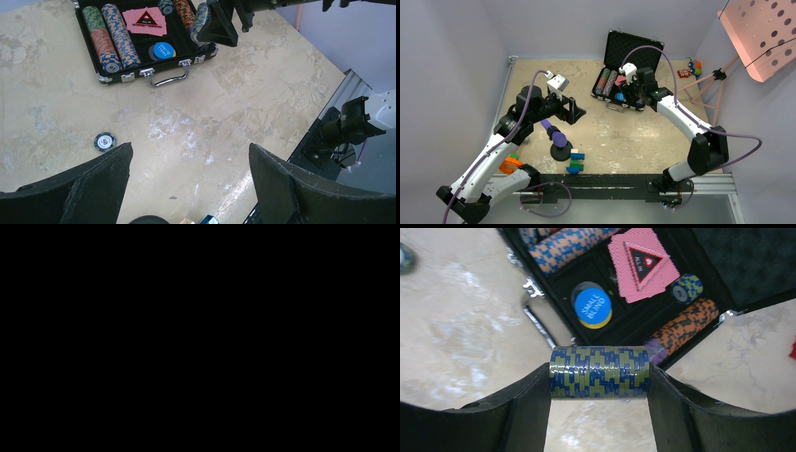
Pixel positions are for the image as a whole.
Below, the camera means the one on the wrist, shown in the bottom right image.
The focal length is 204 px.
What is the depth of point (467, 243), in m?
0.272
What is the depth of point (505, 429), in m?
0.066
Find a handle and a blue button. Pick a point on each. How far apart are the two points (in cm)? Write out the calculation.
Handle: pixel (537, 323), depth: about 28.0 cm
Blue button: pixel (592, 306), depth: about 28.2 cm
Difference across the image: about 8.0 cm
Depth difference = 28.2 - 28.0 = 0.2 cm
Straight-line distance = sqrt(difference across the image^2 + depth difference^2) = sqrt(8.0^2 + 0.2^2) = 8.0 cm
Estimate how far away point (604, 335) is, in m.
0.297
